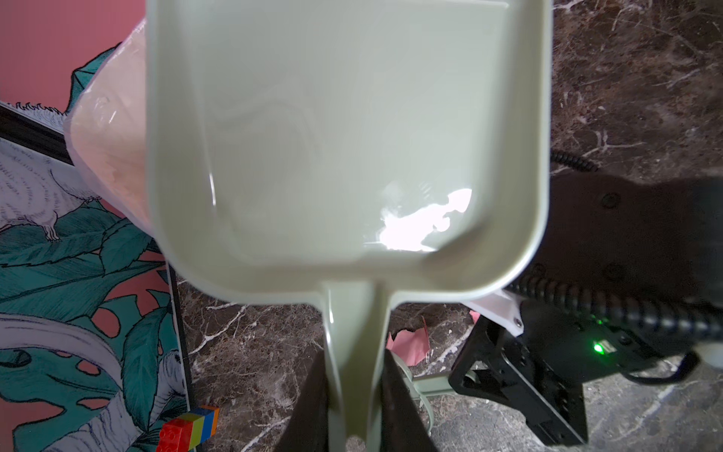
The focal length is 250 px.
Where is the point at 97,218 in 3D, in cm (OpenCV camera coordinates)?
(-46.3, 0.0, 45.7)

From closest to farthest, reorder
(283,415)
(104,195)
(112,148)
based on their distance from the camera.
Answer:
(104,195)
(112,148)
(283,415)

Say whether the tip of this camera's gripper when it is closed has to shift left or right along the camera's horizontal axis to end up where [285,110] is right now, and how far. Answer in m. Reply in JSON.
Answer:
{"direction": "left", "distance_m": 0.020}

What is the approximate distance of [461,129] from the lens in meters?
0.076

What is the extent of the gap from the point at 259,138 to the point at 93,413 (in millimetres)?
485

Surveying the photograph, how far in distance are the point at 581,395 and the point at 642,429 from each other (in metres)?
0.220

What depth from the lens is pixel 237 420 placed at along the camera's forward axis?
0.381 m

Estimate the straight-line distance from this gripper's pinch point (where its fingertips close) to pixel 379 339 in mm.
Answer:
27

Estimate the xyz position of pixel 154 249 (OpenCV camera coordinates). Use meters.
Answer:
(-0.424, 0.062, 0.540)

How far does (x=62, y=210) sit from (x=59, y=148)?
0.108 meters

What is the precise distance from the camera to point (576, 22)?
42.3 centimetres

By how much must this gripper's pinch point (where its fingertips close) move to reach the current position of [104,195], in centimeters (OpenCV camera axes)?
(-18.1, -6.7, 9.0)

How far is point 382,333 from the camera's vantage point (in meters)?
0.075

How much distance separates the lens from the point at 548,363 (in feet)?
0.555

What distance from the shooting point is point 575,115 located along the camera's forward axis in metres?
0.382

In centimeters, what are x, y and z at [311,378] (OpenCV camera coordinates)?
(-1.3, 4.6, 7.8)

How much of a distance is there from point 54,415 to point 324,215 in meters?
0.469

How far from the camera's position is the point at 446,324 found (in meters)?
0.349

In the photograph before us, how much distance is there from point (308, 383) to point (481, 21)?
0.110 m

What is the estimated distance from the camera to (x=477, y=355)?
203 millimetres

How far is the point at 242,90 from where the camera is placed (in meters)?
0.077

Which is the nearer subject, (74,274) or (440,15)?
(440,15)

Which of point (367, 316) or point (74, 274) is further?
point (74, 274)

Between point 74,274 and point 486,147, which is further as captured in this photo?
point 74,274

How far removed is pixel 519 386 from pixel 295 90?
0.204 meters

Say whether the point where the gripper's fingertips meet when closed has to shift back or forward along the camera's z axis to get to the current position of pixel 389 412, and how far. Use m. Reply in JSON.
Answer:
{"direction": "back", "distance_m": 0.027}

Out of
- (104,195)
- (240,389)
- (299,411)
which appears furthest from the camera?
(240,389)
